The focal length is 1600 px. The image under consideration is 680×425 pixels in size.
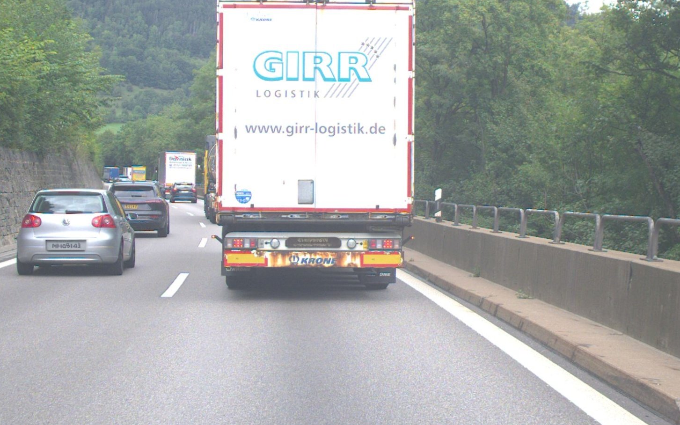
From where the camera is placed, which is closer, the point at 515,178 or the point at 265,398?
the point at 265,398

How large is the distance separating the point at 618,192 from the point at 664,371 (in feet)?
93.2

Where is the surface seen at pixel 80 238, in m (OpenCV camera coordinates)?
(-4.11, 0.40, 25.37)

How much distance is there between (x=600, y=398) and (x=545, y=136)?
3484cm

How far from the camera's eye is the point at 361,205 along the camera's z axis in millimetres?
20028

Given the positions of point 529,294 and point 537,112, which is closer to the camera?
point 529,294

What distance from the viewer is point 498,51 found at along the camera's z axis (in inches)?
2099

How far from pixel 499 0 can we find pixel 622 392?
4085cm

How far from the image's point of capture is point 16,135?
128 feet

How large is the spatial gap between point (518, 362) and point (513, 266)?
9.44 metres

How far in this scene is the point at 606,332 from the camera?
1544 centimetres

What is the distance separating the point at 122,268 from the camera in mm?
25889

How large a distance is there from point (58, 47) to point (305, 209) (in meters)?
23.5

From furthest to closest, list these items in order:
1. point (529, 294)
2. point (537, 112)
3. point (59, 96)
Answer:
point (537, 112) → point (59, 96) → point (529, 294)

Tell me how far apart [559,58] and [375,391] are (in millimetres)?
52515

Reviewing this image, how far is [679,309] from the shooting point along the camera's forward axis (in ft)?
44.0

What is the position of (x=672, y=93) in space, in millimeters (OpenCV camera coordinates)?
(7751, -2760, 37450)

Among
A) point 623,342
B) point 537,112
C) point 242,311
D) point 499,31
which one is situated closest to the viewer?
point 623,342

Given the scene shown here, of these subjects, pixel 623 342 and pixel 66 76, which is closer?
pixel 623 342

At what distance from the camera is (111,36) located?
55.2m

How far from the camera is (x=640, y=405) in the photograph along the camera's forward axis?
1124cm

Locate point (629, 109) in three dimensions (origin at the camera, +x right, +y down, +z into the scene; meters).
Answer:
(6.76, -2.39, 37.52)

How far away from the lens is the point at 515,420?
1055 cm
